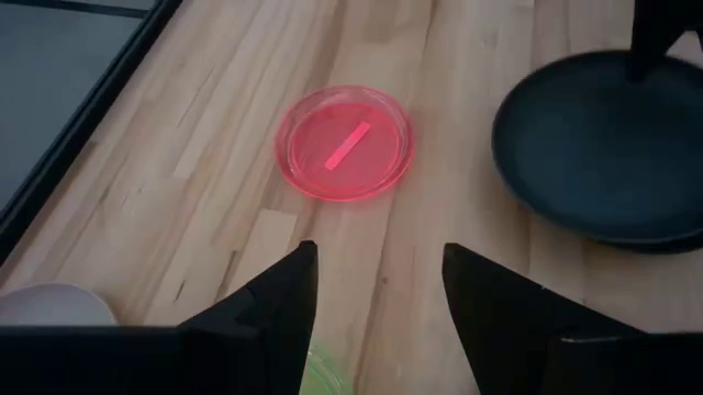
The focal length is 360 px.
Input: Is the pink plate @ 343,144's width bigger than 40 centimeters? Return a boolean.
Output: false
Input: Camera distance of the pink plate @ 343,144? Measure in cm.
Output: 40.5 centimeters
